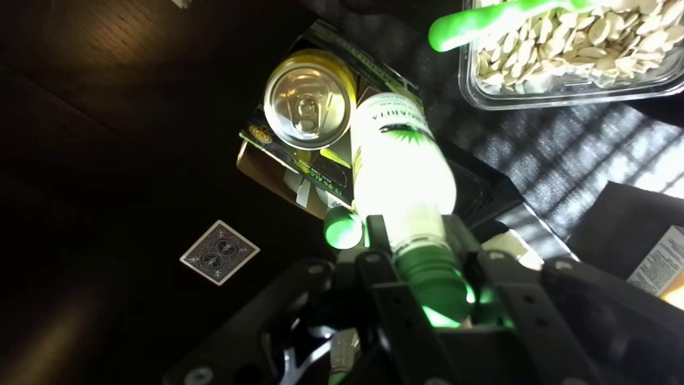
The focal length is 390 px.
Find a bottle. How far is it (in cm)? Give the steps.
Pixel: (404, 183)
Edges: (359, 215), (455, 202)
Size in pixels = √((455 − 359)² + (215 − 202)²) = 97 px
Real size ≈ 4.3 cm
Depth = focal length × real size ÷ size in pixels = 390 × 4.3 ÷ 97 = 17.3 cm
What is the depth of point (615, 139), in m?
0.41
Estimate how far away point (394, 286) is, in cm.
10.3
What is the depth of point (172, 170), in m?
0.44
